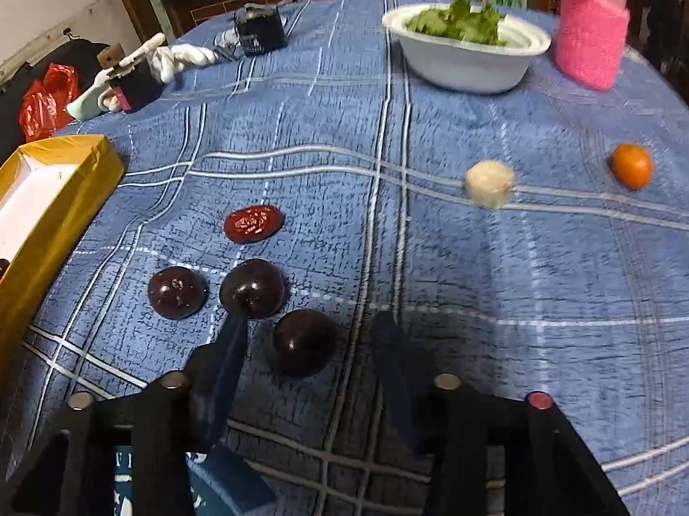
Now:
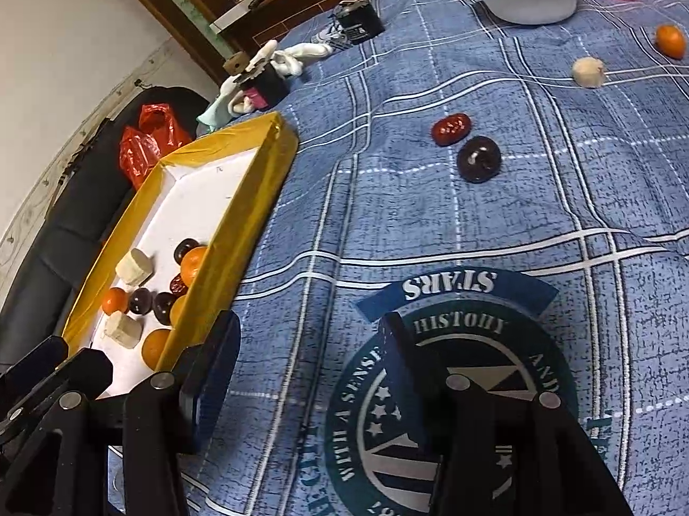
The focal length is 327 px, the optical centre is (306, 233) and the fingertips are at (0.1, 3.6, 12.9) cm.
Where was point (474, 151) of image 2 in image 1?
[242, 283]
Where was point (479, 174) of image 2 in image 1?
[243, 311]
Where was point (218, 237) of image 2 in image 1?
[5, 281]
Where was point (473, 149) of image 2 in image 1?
[242, 281]
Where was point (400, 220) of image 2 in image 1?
[150, 328]
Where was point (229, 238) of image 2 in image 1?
[16, 286]
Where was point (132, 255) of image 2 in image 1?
out of view
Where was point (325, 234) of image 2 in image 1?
[77, 322]
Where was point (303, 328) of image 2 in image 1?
[40, 417]
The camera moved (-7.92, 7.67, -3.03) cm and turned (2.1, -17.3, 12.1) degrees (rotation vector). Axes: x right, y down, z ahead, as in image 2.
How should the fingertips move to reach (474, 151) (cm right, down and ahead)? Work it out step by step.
In image 1: (242, 283)
Lens distortion: too large to triangulate
Depth by eye ≈ 16.8 cm
Right of the camera ≈ 9.7 cm
Down from the camera ≈ -4.8 cm
From the fingertips = (right, down, depth) - fingertips = (9.7, -4.8, 16.8) - (0.1, 3.6, 12.9) = (9.6, -8.4, 3.9) cm
Is that point where the fingertips would close? no
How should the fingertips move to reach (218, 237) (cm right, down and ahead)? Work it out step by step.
In image 1: (5, 281)
Lens distortion: too large to triangulate
Depth by eye ≈ 23.4 cm
Right of the camera ≈ -6.5 cm
Down from the camera ≈ 0.3 cm
From the fingertips = (right, down, depth) - fingertips = (-6.5, 0.3, 23.4) - (0.1, 3.6, 12.9) = (-6.6, -3.3, 10.5) cm
Is that point where the fingertips would close? no
